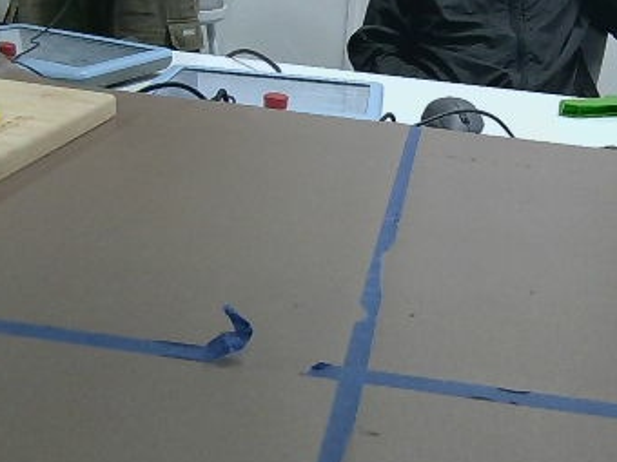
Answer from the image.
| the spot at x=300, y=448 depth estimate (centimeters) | 30.2 |
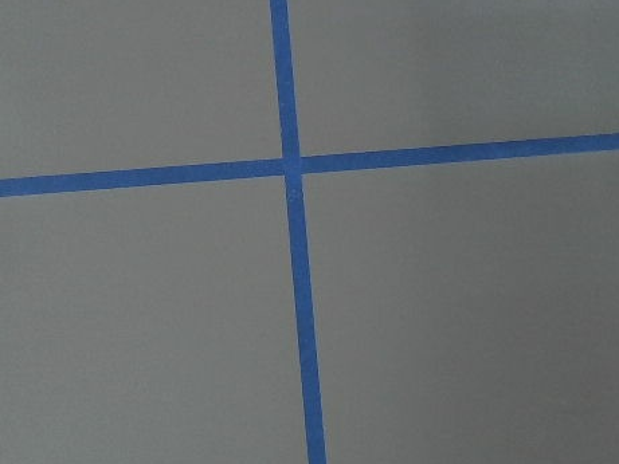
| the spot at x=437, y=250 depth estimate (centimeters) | 36.2 |
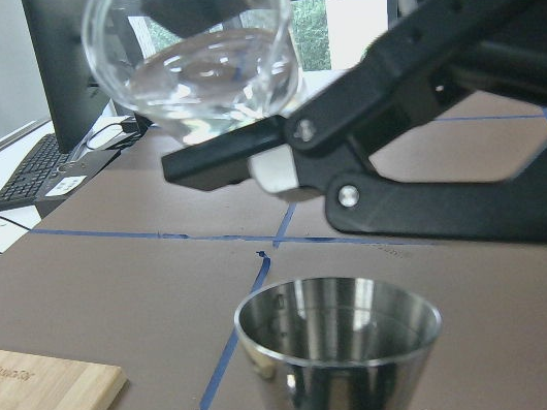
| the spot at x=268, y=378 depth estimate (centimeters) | 17.6 |
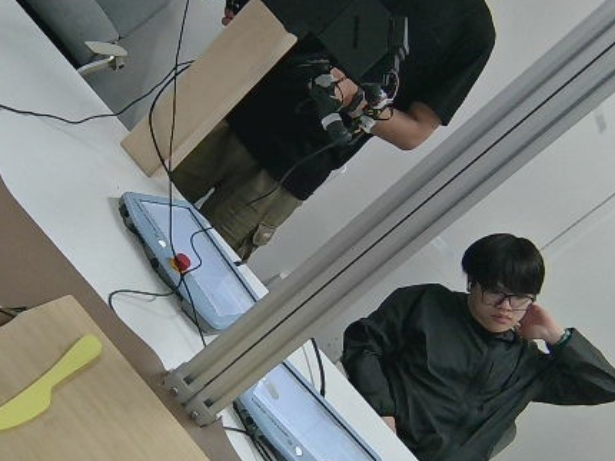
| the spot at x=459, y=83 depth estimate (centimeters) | 168.5 |
